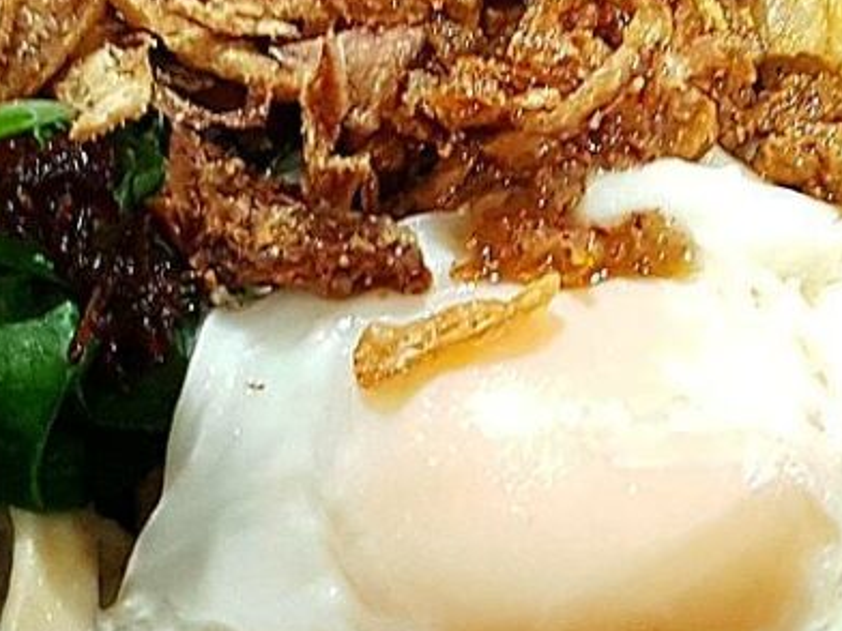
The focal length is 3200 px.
The egg white is at a depth of 23.9 cm.
The egg yolk is at a depth of 23.9 cm.
